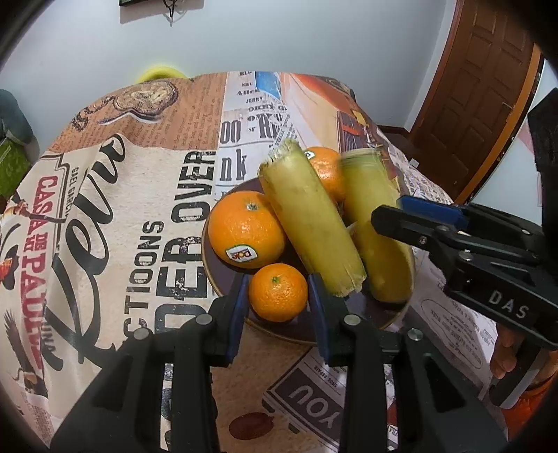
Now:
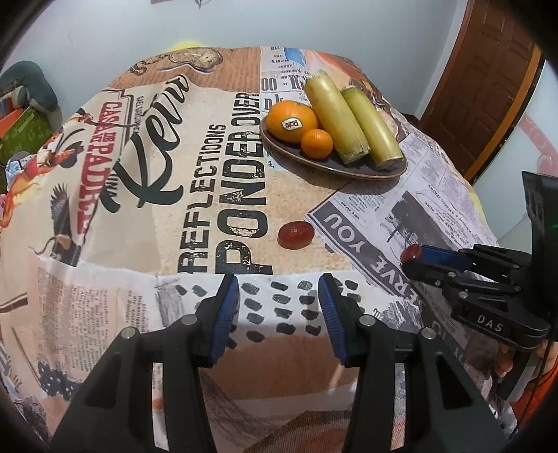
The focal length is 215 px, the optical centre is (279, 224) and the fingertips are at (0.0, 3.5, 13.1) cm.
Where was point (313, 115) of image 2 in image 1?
[276, 229]
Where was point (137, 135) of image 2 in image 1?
[57, 257]
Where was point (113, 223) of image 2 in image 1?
[62, 382]
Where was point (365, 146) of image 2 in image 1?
[357, 281]
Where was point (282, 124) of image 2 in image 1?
[227, 253]
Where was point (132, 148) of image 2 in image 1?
[55, 279]
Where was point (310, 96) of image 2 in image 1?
[271, 199]
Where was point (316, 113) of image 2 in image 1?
[281, 225]
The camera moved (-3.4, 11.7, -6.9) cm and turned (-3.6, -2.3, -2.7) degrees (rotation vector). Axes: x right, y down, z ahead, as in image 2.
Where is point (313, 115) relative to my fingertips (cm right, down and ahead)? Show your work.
In image 1: (276, 229)
Lens distortion: too large to triangulate
Depth ≈ 21.8 cm
Right of the camera ≈ 3.8 cm
Down from the camera ≈ -12.4 cm
From the fingertips = (right, down, depth) - fingertips = (3.8, -12.4, 21.8) - (0.0, 3.5, 13.1) = (3.8, -15.9, 8.7) cm
If I closed now, would that point be between the fingertips? no
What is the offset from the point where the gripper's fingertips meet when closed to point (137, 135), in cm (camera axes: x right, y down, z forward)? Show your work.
In image 1: (57, 257)
Lens distortion: too large to triangulate
Depth ≈ 19.0 cm
Right of the camera ≈ -16.2 cm
Down from the camera ≈ -10.2 cm
From the fingertips = (right, down, depth) - fingertips = (-16.2, -10.2, 19.0) - (0.0, 3.5, 13.1) = (-16.2, -13.7, 5.9) cm
If I closed now, would that point be between the fingertips? no
